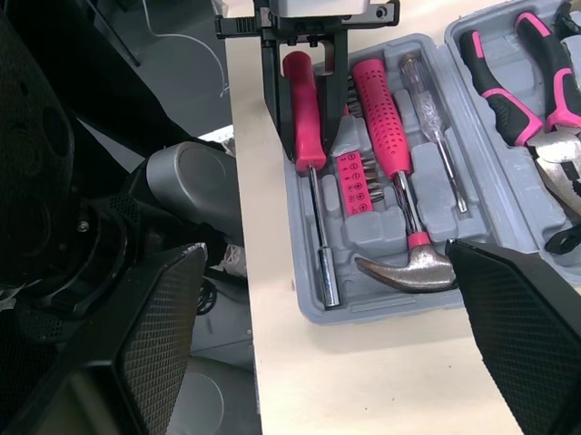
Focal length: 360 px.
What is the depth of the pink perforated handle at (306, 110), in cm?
24.0
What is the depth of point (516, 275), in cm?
7.1
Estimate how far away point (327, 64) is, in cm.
21.9
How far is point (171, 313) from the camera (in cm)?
7.6
